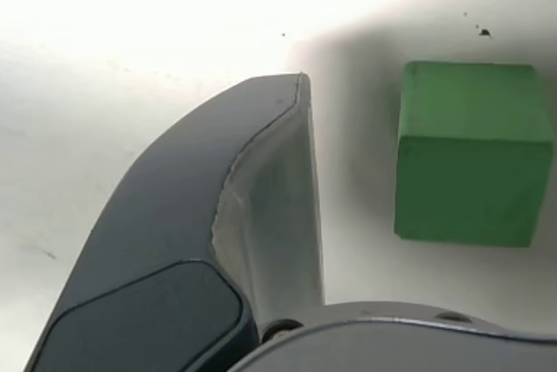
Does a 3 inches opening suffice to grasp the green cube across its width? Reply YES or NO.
YES
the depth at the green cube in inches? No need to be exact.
Its depth is about 6 inches.
